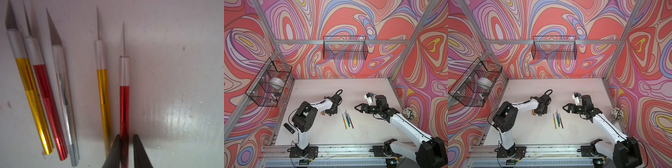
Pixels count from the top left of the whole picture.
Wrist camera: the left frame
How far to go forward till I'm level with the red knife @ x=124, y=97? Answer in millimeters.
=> Roughly 6 mm.
